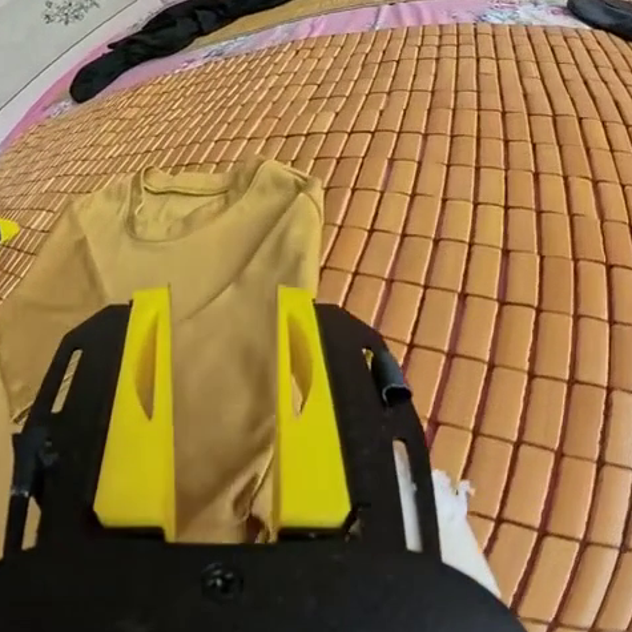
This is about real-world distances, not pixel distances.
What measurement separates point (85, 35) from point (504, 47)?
59.69 inches

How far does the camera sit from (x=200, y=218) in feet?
1.068

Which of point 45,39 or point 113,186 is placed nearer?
point 113,186

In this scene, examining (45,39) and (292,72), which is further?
(45,39)

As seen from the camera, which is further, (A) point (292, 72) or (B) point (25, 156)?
(B) point (25, 156)

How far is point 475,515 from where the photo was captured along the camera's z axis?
0.530ft

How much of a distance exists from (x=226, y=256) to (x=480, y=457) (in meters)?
0.226

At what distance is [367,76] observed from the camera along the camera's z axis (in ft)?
1.257

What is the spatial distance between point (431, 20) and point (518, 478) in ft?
1.831

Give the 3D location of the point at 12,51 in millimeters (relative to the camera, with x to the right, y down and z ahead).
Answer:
(-1014, -951, 807)

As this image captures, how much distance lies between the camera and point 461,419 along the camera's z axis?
0.187 meters

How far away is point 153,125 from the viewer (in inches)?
19.18

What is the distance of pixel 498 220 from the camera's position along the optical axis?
0.242 metres

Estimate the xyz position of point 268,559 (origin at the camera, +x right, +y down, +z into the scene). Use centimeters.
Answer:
(-0.5, 3.6, 5.0)

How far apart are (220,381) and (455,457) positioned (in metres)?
0.145

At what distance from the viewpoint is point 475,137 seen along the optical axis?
0.288 meters

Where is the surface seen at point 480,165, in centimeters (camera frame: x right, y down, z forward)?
(13.3, -11.1, 27.0)

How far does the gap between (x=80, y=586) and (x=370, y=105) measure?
1.332 feet

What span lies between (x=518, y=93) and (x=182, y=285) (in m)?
0.360

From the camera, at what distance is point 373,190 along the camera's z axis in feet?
0.934

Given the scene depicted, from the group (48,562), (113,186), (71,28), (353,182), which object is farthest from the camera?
(71,28)

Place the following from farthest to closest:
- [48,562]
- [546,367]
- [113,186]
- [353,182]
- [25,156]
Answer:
1. [25,156]
2. [113,186]
3. [353,182]
4. [546,367]
5. [48,562]

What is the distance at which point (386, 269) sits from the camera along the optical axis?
24.5cm
